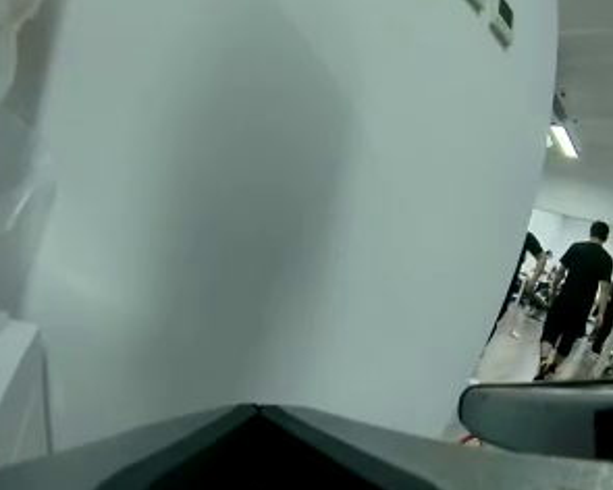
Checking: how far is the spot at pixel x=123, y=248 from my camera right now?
The camera is 247mm from the spot at pixel x=123, y=248.

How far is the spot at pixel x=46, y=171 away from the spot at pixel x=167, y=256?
~130mm

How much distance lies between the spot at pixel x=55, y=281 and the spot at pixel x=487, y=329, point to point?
~907mm

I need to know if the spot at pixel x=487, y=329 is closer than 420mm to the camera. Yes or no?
no

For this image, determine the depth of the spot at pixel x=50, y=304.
Looks like 218mm.

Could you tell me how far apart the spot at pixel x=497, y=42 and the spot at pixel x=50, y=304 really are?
That's roughly 795mm.

